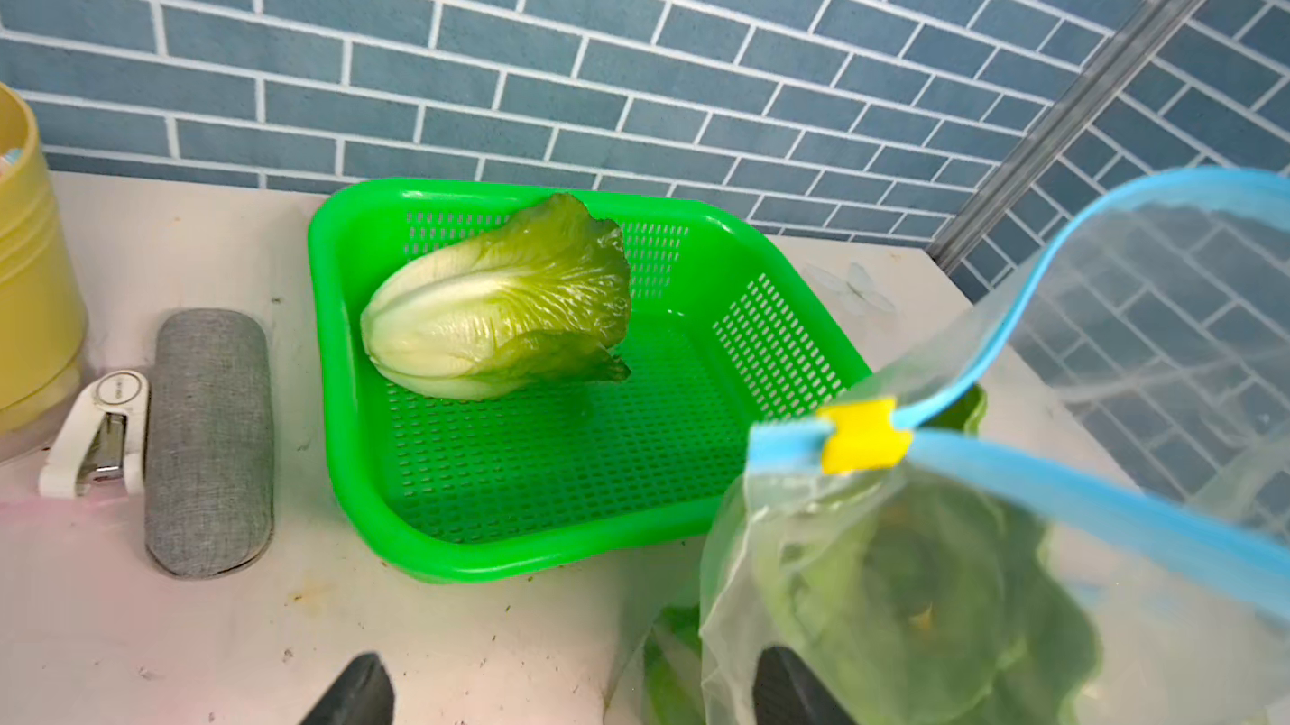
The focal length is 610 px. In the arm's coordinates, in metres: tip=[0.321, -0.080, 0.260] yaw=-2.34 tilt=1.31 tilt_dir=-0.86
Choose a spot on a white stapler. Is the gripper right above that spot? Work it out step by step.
White stapler: pixel (96, 434)
Where the gripper would land: below the picture
Error right in the picture ≈ -0.185 m
Error up in the picture ≈ 0.159 m
Picture right, in the arm's axes = (cos(yaw), sin(yaw)) = (cos(-2.34), sin(-2.34)) = (-0.696, -0.718)
Picture up, in the arm's axes = (-sin(yaw), cos(yaw)) = (0.718, -0.696)
Move = error right × picture right + error up × picture up = -0.185 × (-0.696, -0.718) + 0.159 × (0.718, -0.696) = (0.243, 0.022) m
Goal = tip + move = (0.321, -0.080) + (0.243, 0.022) = (0.564, -0.058) m
Distance to move = √(0.243² + 0.022²) = 0.244 m
Lined up (within 0.02 m)? 0.244 ≥ 0.02, so no
